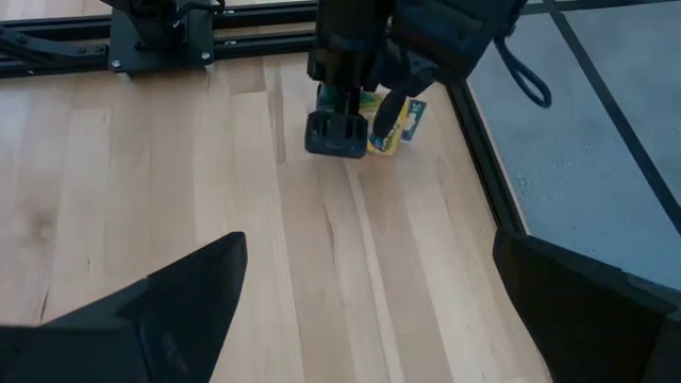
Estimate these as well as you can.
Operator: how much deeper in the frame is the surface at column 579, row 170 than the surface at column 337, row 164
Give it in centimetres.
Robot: 100.6 cm.
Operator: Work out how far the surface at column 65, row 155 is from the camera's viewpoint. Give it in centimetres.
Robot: 39.6 cm.
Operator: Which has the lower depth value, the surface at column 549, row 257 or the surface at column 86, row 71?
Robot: The surface at column 549, row 257.
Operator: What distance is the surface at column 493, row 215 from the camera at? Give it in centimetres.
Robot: 40.6 cm.
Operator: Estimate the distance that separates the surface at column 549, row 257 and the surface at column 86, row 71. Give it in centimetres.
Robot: 54.7 cm.
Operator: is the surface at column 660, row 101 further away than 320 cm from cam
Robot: No.
